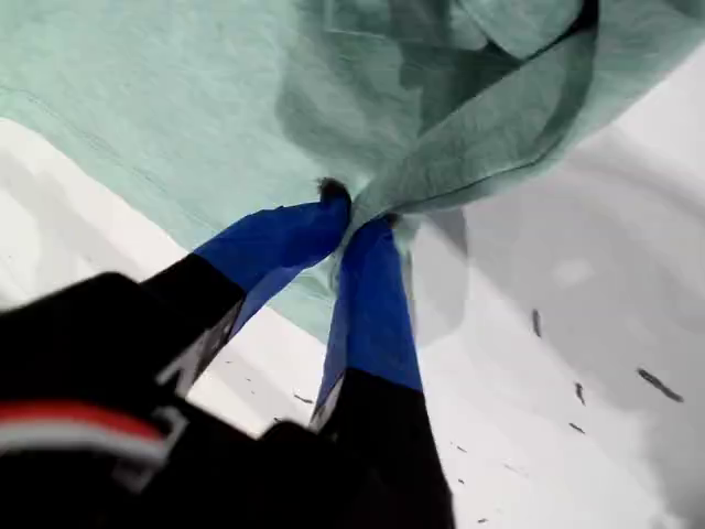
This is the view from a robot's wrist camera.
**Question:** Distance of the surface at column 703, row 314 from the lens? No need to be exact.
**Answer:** 7 inches.

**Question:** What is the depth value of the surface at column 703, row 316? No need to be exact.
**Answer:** 7 inches.

